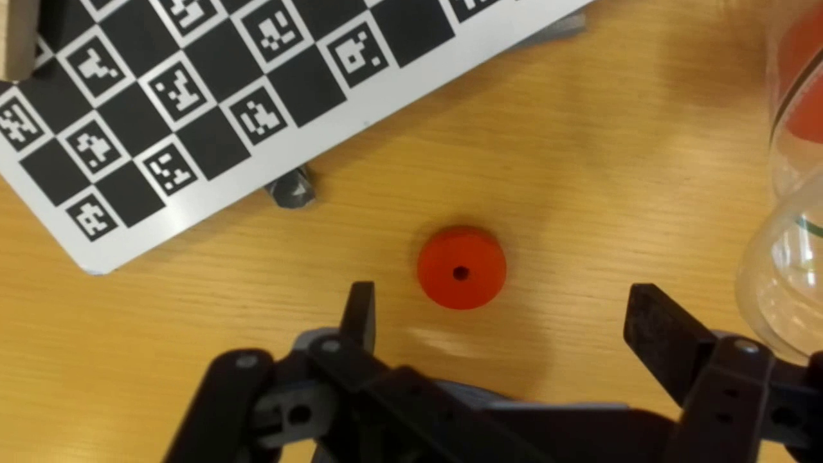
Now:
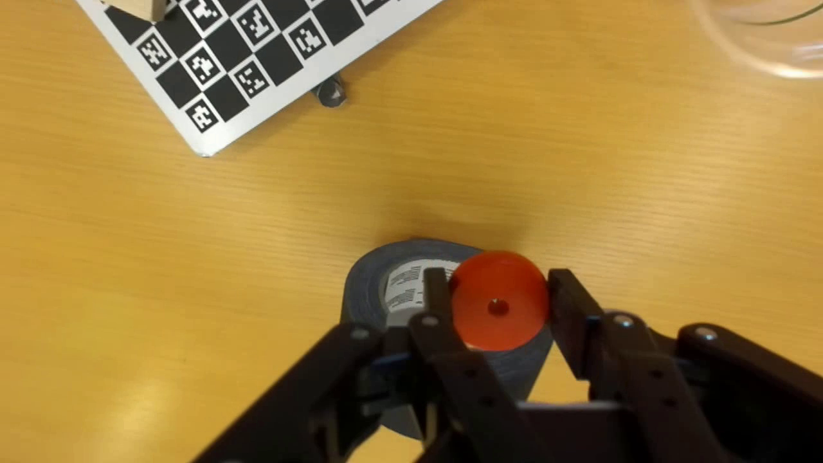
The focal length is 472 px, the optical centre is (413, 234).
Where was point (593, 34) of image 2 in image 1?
[665, 124]
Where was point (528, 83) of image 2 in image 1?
[571, 184]
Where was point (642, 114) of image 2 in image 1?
[720, 229]
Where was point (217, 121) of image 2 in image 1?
[116, 226]
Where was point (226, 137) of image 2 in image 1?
[129, 248]
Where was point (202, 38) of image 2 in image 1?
[93, 108]
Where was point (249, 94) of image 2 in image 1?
[167, 190]
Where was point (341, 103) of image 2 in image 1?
[307, 202]
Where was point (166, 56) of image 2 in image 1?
[35, 131]
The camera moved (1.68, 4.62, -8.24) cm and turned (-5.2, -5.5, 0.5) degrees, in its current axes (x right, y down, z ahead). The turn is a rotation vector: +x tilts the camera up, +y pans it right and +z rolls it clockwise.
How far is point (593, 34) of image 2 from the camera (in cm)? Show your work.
Same point in image 1: (665, 124)
Lens distortion: small
Without the rotation = (665, 124) rotated by (5.2, 5.5, -0.5) degrees = (733, 67)
Shift in x = 733 - 593 = 140 px
Pixels from centre = 733 - 413 = 320 px
Depth = (focal length * move right - pixels from centre * move ahead) / shift = (472 * 1.68 - 320 * (-8.24)) / 140 = (792.96 - (-2636.8)) / 140 = 3429.76 / 140 = 24.5 cm
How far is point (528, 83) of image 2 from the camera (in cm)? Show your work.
Same point in image 1: (571, 184)
Lens distortion: small
Without the rotation = (571, 184) rotated by (5.2, 5.5, -0.5) degrees = (625, 136)
Shift in x = 625 - 528 = 97 px
Pixels from centre = 625 - 413 = 212 px
Depth = (focal length * move right - pixels from centre * move ahead) / shift = (472 * 1.68 - 212 * (-8.24)) / 97 = (792.96 - (-1746.88)) / 97 = 2539.84 / 97 = 26.2 cm
